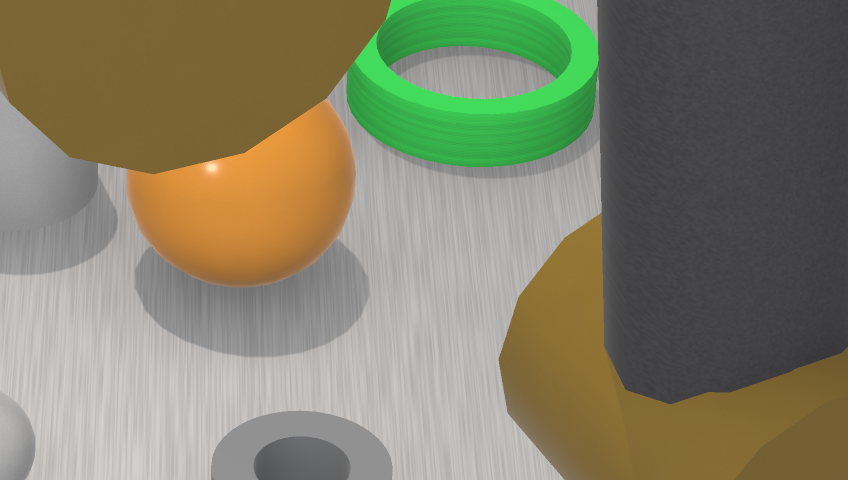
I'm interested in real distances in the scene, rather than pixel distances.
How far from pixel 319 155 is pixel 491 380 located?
0.099 metres

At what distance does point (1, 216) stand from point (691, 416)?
16.28 inches

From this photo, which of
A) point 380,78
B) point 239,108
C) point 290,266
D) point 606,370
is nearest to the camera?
point 239,108

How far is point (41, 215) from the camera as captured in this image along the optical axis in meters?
1.282

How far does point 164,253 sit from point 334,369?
7.4 cm

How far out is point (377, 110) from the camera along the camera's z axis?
4.388 ft

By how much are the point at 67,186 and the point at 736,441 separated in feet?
1.392

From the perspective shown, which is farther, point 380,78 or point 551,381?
point 380,78

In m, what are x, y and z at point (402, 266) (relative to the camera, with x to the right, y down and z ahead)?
(-0.008, 0.010, 1.277)

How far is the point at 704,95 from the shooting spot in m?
0.875

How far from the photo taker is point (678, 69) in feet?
2.864

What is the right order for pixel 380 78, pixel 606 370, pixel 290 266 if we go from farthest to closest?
pixel 380 78, pixel 290 266, pixel 606 370

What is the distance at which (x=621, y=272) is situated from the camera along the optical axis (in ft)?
3.056

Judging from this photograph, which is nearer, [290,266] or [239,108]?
[239,108]

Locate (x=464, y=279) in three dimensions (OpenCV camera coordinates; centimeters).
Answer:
(1.5, 1.4, 127.2)

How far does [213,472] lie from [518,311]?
0.186 metres

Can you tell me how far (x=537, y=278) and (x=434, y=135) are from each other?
0.340 meters

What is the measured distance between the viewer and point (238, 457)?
1.151m

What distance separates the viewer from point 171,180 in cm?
121.8

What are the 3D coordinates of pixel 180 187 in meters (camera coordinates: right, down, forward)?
(-0.085, -0.018, 1.216)

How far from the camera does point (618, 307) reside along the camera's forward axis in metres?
0.942

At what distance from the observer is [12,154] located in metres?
1.262

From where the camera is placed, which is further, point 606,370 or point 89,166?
point 89,166
